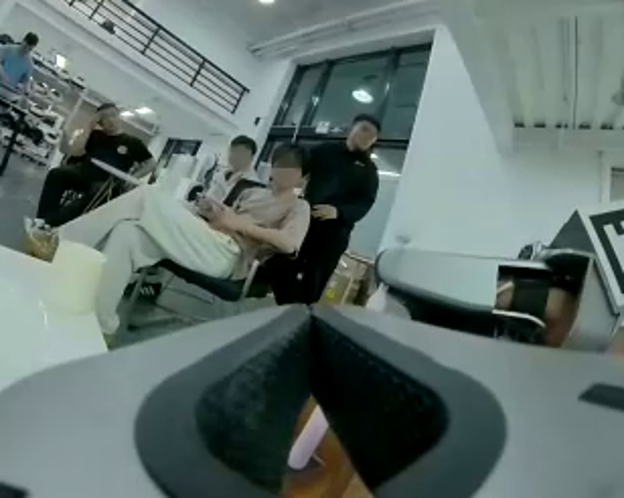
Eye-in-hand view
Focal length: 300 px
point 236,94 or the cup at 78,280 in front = the cup at 78,280
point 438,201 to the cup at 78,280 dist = 3.59m
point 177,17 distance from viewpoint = 4.88m
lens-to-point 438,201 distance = 3.44m
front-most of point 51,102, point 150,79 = point 51,102
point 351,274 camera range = 3.38m
